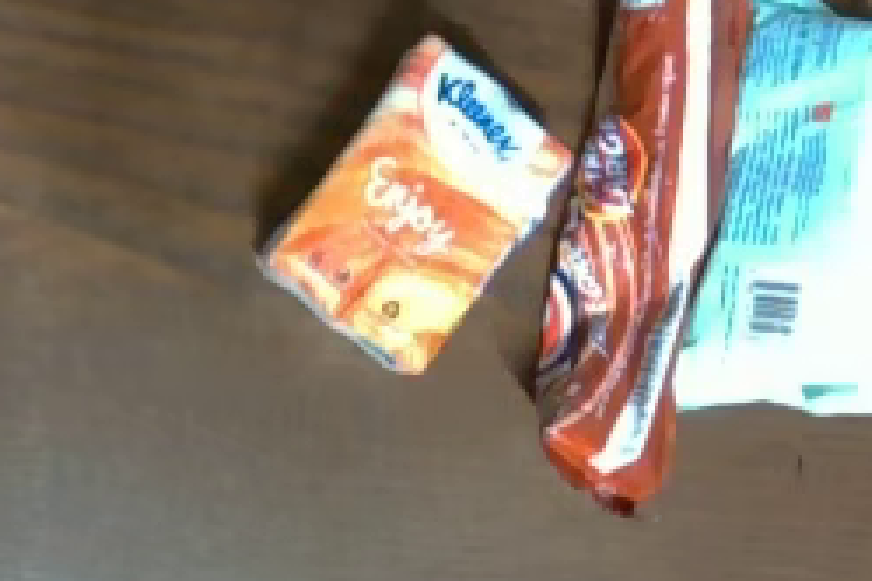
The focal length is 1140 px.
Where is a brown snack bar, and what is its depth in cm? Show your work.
Pixel: (656, 155)
Opposite edges: (577, 185), (714, 213)
Apparent span = sqrt((714 - 577)**2 + (213 - 185)**2) = 140 px
Physical span ~ 3.6 cm
Distance = focal length * physical span / apparent span = 1140 * 3.6 / 140 = 29.3 cm
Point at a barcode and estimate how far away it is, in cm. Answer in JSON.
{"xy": [772, 316], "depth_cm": 29.7}
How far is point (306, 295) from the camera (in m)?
0.291
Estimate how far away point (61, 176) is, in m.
0.308
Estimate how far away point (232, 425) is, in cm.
31.2
